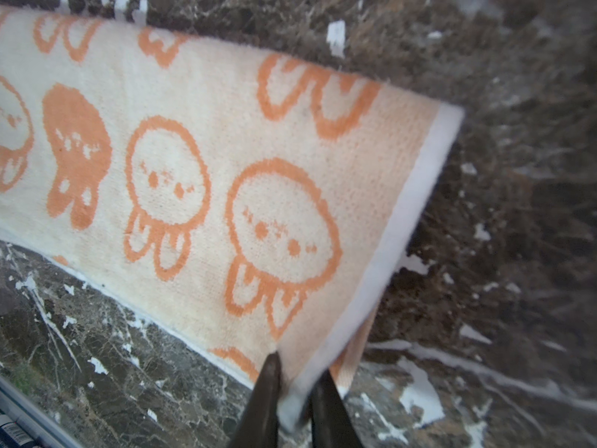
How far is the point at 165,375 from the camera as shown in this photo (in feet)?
0.51

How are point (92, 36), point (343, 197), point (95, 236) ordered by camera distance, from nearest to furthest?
point (343, 197) < point (92, 36) < point (95, 236)

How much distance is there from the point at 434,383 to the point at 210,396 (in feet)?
0.39

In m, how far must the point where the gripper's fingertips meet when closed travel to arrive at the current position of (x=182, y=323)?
0.05

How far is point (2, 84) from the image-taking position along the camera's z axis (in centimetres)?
12.5

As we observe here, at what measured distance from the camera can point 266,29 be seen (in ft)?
0.32

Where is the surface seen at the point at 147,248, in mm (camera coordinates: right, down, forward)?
(-70, 10, 115)

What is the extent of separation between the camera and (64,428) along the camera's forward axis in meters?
0.21

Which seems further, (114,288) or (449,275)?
(114,288)

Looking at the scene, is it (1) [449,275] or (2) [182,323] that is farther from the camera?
(2) [182,323]

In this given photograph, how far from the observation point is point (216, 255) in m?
0.10

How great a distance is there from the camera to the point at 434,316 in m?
0.10

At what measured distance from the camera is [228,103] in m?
0.09

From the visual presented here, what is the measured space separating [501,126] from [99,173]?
0.538ft

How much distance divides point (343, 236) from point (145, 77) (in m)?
0.10

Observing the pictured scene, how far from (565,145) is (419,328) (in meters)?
0.07

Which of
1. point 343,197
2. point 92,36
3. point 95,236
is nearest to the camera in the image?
point 343,197

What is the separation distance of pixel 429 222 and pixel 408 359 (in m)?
0.05

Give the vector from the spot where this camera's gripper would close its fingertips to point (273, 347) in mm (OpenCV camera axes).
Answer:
(-6, -7, 1)

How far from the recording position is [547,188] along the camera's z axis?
3.10 inches

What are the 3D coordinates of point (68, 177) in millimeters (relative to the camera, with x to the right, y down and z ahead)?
(-119, -22, 126)

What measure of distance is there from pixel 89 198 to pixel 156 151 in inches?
2.04

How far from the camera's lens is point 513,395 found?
3.60 inches

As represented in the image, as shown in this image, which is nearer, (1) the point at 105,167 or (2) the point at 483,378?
(2) the point at 483,378

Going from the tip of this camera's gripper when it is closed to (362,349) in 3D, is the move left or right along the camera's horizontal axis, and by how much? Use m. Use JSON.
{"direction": "right", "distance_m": 0.029}

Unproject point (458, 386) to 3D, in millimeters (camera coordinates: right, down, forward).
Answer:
(61, 58, 97)

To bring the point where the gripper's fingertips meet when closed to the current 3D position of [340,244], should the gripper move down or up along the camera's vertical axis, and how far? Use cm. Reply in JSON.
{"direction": "up", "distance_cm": 4.4}
